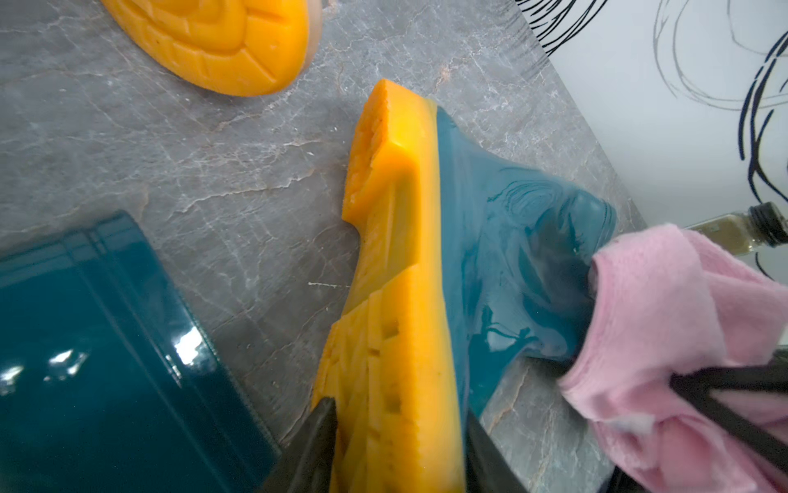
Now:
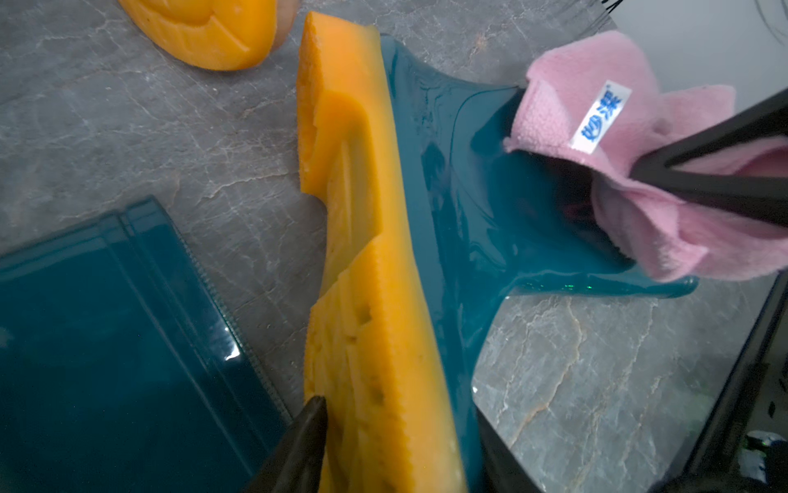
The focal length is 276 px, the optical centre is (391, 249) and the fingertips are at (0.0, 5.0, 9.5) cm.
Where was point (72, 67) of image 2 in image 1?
[18, 64]
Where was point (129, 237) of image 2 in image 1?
[100, 255]
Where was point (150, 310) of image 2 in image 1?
[127, 333]
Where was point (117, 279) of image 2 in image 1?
[89, 301]
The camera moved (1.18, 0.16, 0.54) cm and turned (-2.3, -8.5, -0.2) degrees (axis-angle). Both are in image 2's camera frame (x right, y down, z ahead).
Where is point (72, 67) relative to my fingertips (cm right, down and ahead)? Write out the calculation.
Match in image 1: (18, 64)
Lens distortion: small
Without the rotation = (18, 64) rotated by (2.3, 8.5, 0.2) degrees = (108, 78)
Shift in x = 108 - 72 = 36 px
Pixels from centre = 108 - 391 = -283 px
Depth = (focal length × move right - pixels from centre × move ahead) / shift = (276 × 1.18 - (-283) × 0.54) / 36 = (325.68 - (-152.82)) / 36 = 478.5 / 36 = 13.3 cm
Right of the camera ≈ -15.4 cm
Down from the camera ≈ -8.3 cm
From the fingertips = (right, down, depth) - fingertips = (-15.4, -8.3, 13.3) - (0.0, 5.0, 9.5) = (-15.4, -13.3, 3.8) cm
If I closed now, would that point be between the fingertips? no
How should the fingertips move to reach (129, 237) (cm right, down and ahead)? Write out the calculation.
Match in image 1: (100, 255)
Lens distortion: small
Without the rotation = (100, 255) rotated by (2.3, 8.5, 0.2) degrees = (175, 243)
Shift in x = 175 - 129 = 46 px
Pixels from centre = 175 - 391 = -216 px
Depth = (focal length × move right - pixels from centre × move ahead) / shift = (276 × 1.18 - (-216) × 0.54) / 46 = (325.68 - (-116.64)) / 46 = 442.32 / 46 = 9.6 cm
Right of the camera = (x - centre x) × depth / focal length = (129 - 391) × 9.6 / 276 = -9.1 cm
Down from the camera = (y - centre y) × depth / focal length = (237 - 249) × 9.6 / 276 = -0.4 cm
From the fingertips = (right, down, depth) - fingertips = (-9.1, -0.4, 9.6) - (0.0, 5.0, 9.5) = (-9.1, -5.4, 0.1) cm
If I closed now, would that point be between the fingertips? no
